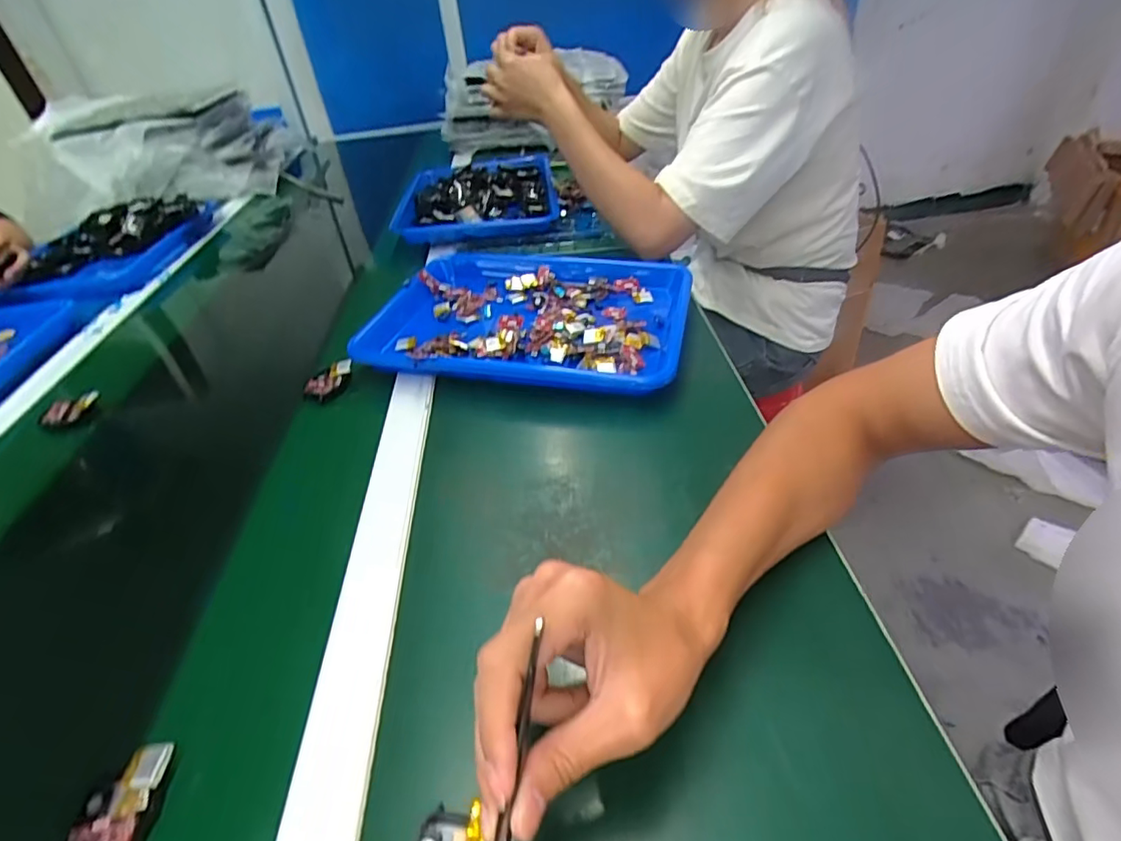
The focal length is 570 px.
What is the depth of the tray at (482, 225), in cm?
94.8
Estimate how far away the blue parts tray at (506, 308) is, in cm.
64.2
